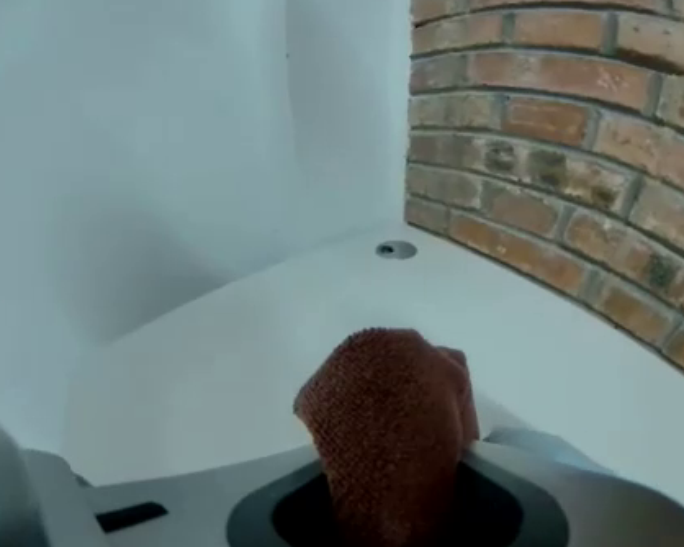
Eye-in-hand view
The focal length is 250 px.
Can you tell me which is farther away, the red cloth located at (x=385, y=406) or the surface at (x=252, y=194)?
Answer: the surface at (x=252, y=194)
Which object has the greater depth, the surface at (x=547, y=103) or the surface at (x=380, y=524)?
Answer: the surface at (x=547, y=103)
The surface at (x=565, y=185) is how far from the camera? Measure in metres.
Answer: 0.223 metres
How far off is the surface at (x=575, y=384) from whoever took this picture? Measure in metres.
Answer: 0.153 metres
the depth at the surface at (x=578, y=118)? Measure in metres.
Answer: 0.185 metres
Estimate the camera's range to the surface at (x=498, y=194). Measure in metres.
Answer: 0.310 metres
